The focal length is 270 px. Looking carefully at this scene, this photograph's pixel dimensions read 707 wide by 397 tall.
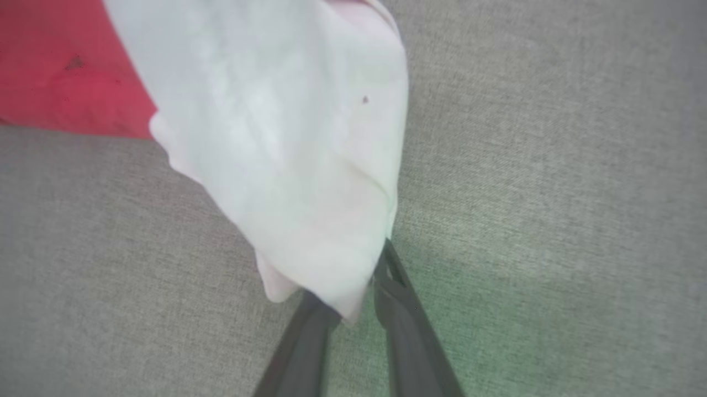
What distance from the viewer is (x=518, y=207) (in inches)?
4.48

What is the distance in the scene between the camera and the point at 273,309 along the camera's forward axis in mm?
116

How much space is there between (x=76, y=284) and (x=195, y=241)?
0.211ft

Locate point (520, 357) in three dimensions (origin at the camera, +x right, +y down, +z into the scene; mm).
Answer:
(68, 65, 109)

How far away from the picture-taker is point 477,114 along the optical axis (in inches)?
4.64

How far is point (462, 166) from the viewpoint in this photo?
0.116 meters

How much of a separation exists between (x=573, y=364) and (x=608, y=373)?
0.050 ft

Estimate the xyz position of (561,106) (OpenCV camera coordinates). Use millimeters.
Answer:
(92, -40, 118)

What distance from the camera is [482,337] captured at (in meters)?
0.111

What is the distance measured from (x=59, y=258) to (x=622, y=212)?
0.255m

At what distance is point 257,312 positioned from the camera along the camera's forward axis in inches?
4.57

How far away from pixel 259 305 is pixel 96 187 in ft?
0.319

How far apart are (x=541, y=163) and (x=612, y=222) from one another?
38 millimetres

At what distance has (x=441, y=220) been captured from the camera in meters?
0.115

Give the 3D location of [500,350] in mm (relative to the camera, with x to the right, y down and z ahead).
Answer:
(60, 62, 110)

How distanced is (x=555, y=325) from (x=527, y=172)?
2.50 inches

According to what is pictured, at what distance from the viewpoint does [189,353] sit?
0.117 metres

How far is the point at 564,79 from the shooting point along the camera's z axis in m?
0.120
